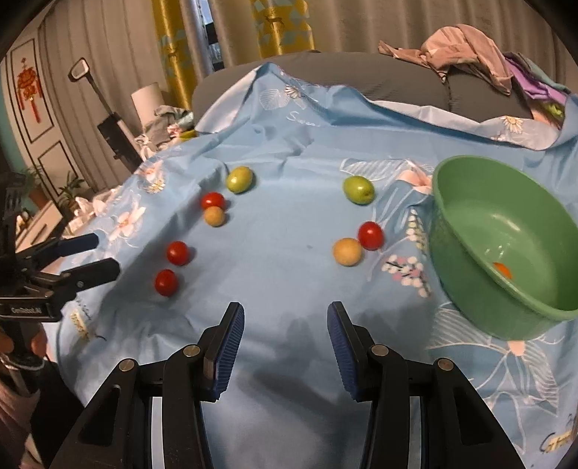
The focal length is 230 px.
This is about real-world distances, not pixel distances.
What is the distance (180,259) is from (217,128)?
543mm

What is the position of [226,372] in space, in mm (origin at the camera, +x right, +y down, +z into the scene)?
(-23, 51, 71)

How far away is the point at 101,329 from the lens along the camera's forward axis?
155mm

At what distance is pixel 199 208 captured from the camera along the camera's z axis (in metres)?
0.303

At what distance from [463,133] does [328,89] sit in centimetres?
34.0

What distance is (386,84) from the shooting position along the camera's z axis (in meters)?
0.440

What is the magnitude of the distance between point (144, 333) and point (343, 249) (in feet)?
0.617

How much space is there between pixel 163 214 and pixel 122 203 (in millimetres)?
167

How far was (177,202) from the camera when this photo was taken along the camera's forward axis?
13.46 inches

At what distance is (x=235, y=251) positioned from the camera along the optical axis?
0.248 meters

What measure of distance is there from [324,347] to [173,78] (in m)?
1.394

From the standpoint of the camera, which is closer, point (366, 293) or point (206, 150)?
point (366, 293)

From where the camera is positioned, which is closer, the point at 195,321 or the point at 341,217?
the point at 195,321

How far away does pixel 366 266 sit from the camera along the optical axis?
20.3 centimetres

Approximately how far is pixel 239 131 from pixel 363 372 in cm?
57.9

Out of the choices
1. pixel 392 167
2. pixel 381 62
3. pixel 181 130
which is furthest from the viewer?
pixel 181 130

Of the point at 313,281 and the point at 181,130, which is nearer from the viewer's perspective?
the point at 313,281

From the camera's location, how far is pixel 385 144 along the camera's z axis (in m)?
0.395

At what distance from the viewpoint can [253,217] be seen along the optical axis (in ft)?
0.944

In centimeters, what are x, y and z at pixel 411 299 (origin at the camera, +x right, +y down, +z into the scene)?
(8.7, 4.5, 14.1)

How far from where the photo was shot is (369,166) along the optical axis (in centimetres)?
28.7

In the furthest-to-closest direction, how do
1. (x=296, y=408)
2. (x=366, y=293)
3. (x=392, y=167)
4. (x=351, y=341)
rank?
1. (x=392, y=167)
2. (x=366, y=293)
3. (x=296, y=408)
4. (x=351, y=341)

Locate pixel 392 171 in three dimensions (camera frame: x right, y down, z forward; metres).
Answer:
(0.137, -0.085, 0.274)
